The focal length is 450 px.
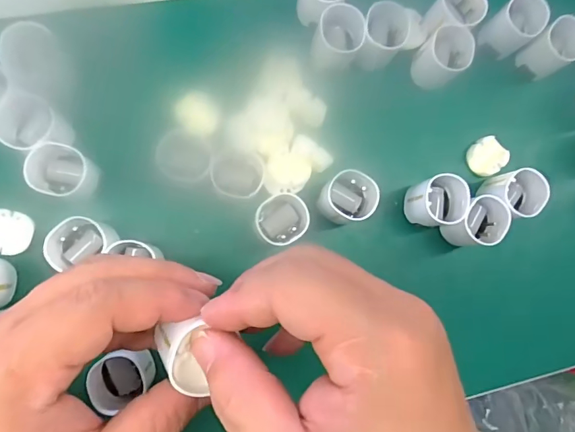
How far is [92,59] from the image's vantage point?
0.286 meters

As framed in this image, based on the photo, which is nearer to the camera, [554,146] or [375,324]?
[375,324]

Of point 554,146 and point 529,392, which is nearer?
point 554,146

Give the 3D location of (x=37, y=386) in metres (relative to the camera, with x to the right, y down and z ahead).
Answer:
(-0.081, 0.055, 0.147)

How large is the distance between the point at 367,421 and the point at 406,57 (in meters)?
0.249

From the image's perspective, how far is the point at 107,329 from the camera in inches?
6.09

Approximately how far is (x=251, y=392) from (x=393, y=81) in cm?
23.6

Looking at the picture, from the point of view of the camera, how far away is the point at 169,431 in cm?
17.7

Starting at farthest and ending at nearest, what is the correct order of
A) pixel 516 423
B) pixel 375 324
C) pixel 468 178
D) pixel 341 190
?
pixel 516 423 > pixel 468 178 > pixel 341 190 > pixel 375 324

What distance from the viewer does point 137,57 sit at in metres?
0.302

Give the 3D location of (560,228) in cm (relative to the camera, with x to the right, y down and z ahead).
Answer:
(19.0, 0.9, 30.8)

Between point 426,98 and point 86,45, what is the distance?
226 millimetres

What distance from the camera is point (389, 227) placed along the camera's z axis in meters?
0.298

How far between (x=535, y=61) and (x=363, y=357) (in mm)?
269

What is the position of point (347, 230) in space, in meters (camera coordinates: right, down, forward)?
(0.040, 0.009, 0.294)

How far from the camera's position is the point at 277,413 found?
0.148 meters

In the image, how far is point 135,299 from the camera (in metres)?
0.160

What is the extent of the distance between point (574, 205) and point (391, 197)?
13.3 centimetres

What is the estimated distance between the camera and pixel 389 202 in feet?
0.981

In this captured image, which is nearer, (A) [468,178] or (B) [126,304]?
(B) [126,304]

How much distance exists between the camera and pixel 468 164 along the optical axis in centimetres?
30.5

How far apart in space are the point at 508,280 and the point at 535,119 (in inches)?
4.63

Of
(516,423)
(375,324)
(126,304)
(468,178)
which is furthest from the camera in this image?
(516,423)
